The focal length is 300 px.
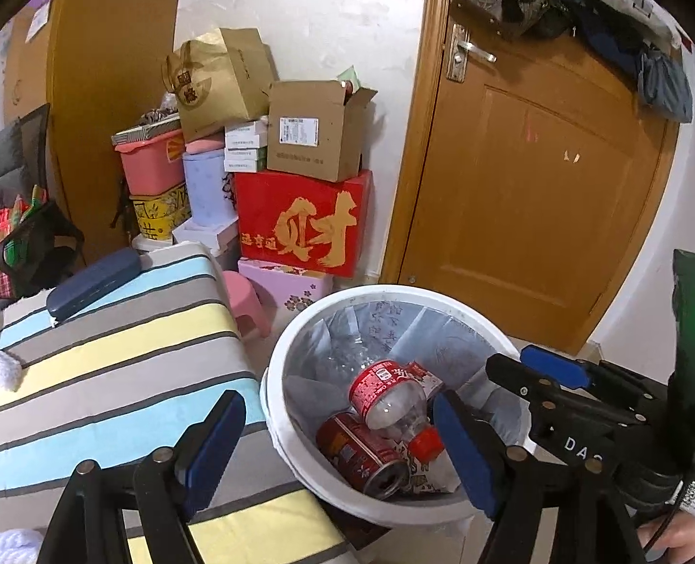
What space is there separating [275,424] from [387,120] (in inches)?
33.02

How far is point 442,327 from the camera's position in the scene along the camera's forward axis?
316mm

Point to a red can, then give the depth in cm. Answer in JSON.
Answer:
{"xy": [362, 456], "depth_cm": 20.7}

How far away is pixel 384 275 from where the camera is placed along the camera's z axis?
103.7 cm

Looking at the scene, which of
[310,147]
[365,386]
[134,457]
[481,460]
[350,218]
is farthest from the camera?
[350,218]

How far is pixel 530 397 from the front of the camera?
0.124 metres

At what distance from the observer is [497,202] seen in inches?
30.38

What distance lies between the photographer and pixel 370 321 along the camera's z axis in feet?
1.068

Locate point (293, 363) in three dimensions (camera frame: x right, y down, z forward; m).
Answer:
(-0.046, 0.069, 0.242)

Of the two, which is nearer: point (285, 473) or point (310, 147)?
point (285, 473)

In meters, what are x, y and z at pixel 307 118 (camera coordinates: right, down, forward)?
(-0.097, -0.413, 0.657)

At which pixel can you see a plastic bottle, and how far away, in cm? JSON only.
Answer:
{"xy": [388, 400], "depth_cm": 22.7}

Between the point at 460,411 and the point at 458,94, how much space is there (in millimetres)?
820

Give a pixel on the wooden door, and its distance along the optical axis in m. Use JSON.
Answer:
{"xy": [533, 203], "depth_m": 0.733}

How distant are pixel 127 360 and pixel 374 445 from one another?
0.765ft

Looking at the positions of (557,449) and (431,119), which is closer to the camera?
(557,449)

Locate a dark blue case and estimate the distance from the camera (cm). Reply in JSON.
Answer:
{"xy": [91, 280], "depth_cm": 25.9}

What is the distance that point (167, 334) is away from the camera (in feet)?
0.786

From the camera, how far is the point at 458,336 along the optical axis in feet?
1.006

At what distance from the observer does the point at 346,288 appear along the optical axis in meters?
1.125

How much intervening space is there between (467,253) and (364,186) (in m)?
0.393
